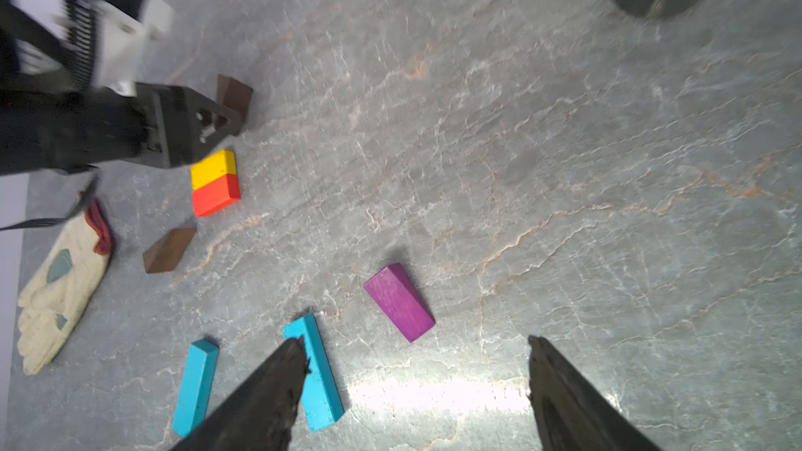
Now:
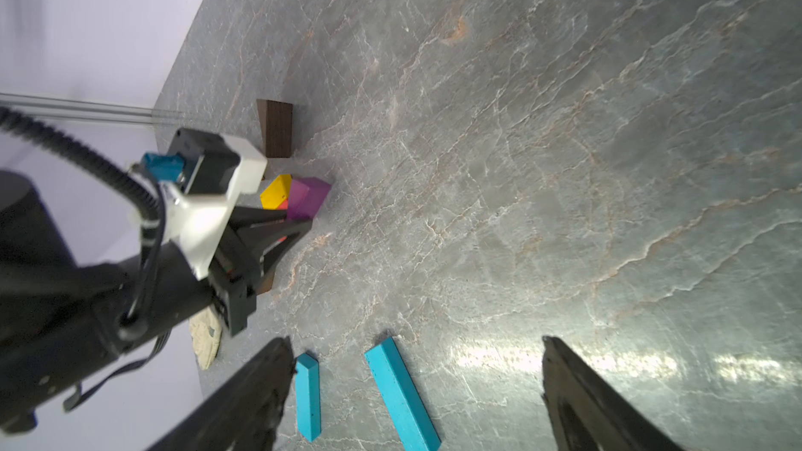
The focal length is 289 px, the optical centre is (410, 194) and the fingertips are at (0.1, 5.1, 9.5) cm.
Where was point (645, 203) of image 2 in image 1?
[520, 209]
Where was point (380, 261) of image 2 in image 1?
[316, 242]
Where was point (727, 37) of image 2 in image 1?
[568, 119]
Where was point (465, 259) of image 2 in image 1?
[395, 242]
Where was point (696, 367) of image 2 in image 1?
[538, 319]
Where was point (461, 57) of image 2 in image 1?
[417, 90]
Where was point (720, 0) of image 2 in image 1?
[566, 98]
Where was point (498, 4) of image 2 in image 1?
[448, 62]
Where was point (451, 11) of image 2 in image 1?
[415, 57]
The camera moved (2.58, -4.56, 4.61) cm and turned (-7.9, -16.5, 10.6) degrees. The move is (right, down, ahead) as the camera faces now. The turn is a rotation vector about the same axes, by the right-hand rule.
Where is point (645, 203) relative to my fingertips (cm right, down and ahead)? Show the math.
Same point in image 1: (520, 209)
Lens distortion: small
Without the rotation = (520, 209) rotated by (7.9, 16.5, -10.6) degrees = (629, 135)
Shift in y = 135 − 203 = -68 px
Pixels from centre = 135 − 194 = -59 px
Depth = (focal length × move down − pixels from centre × move ahead) / shift = (289 × (-4.56) − (-59) × 4.61) / (-68) = (-1317.84 − (-271.99)) / (-68) = -1045.85 / (-68) = 15.4 cm
Right of the camera = (x − centre x) × depth / focal length = (645 − 410) × 15.4 / 289 = 12.5 cm
Down from the camera = (y − centre y) × depth / focal length = (203 − 194) × 15.4 / 289 = 0.5 cm
From the fingertips = (right, down, depth) − fingertips = (12.5, 0.5, 15.4) − (0.1, 5.1, 9.5) = (12.4, -4.6, 5.9) cm
Is that point where the fingertips would close? no
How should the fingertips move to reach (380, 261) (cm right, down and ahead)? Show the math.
Same point in image 1: (316, 242)
Lens distortion: small
Without the rotation = (316, 242) rotated by (7.9, 16.5, -10.6) degrees = (409, 208)
Shift in y = 208 − 261 = -53 px
Pixels from centre = 208 − 194 = 14 px
Depth = (focal length × move down − pixels from centre × move ahead) / shift = (289 × (-4.56) − 14 × 4.61) / (-53) = (-1317.84 − 64.54) / (-53) = -1382.38 / (-53) = 26.1 cm
Right of the camera ≈ -2.7 cm
Down from the camera ≈ 5.7 cm
From the fingertips = (right, down, depth) − fingertips = (-2.7, 5.7, 26.1) − (0.1, 5.1, 9.5) = (-2.8, 0.6, 16.6) cm
Is that point where the fingertips would close? no
